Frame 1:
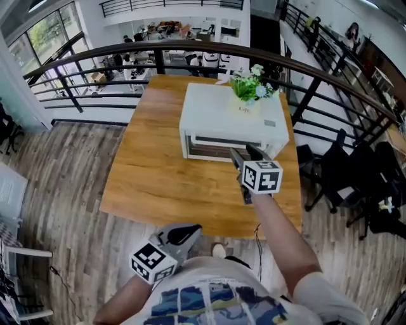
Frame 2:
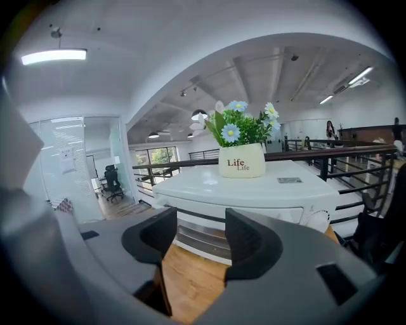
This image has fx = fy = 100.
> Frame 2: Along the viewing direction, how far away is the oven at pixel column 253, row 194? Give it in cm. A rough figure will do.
~15 cm
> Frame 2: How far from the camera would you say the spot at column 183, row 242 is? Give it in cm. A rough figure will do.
~29 cm
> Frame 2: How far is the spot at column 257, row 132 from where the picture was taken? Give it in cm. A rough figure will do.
~21 cm
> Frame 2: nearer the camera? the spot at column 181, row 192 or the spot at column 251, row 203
the spot at column 251, row 203
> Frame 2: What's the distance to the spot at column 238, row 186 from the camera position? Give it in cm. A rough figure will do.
~18 cm
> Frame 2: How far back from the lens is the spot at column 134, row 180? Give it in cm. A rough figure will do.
~241 cm
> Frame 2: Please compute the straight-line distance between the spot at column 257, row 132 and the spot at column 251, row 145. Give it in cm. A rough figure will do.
~4 cm
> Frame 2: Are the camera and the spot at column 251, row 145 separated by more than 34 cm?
no
